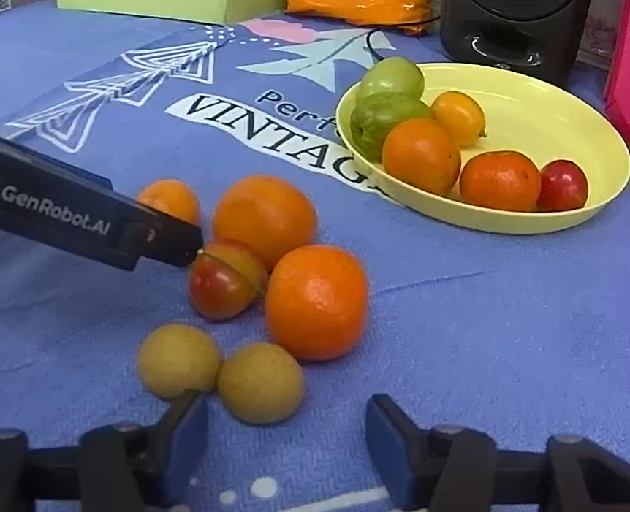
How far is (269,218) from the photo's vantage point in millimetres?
217

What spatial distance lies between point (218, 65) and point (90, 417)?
33.2cm

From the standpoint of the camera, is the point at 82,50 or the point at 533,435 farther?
the point at 82,50

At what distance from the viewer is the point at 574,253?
9.88 inches

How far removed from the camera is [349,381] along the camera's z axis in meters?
0.185

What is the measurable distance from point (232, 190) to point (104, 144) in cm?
13.2

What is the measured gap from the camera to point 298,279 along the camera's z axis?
0.586ft

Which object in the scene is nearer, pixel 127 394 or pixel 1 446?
pixel 1 446

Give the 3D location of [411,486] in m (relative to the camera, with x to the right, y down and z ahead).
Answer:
(0.017, 0.040, 0.089)

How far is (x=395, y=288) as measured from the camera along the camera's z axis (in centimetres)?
22.7

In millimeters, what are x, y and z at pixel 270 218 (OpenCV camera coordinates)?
(-18, -15, 217)

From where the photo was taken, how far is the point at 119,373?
0.180 m

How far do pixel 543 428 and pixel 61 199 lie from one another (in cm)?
17.3

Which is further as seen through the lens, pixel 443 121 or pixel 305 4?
pixel 305 4

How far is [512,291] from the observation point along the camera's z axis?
22.8cm

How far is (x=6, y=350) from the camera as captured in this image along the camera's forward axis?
183 mm

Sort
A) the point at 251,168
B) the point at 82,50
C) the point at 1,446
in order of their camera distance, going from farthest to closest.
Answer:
the point at 82,50 → the point at 251,168 → the point at 1,446

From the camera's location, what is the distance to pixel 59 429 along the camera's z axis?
0.159 meters

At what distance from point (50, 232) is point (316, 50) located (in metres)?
0.358

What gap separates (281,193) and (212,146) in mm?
108

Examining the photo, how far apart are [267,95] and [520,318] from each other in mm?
233

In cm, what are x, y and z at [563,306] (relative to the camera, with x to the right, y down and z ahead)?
(11.0, 2.2, 22.2)

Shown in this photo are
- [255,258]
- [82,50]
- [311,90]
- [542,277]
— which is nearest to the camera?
[255,258]
